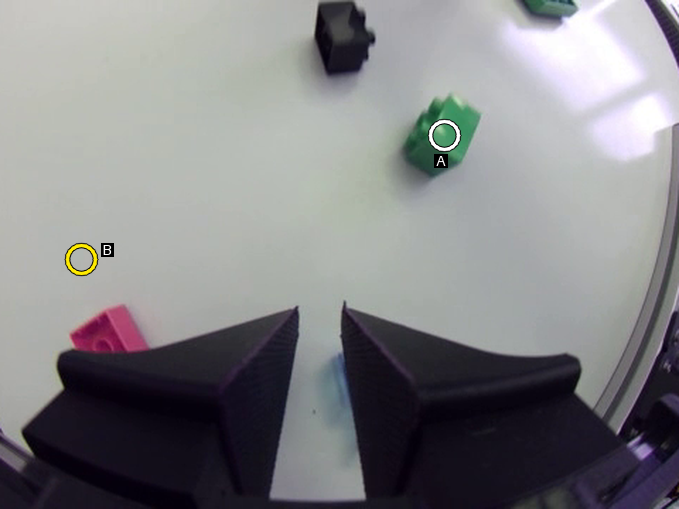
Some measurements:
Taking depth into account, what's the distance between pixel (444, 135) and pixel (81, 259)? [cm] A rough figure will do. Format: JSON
{"value_cm": 20}
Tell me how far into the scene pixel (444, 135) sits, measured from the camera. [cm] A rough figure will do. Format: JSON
{"value_cm": 13}
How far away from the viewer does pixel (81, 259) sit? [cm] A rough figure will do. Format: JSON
{"value_cm": 14}
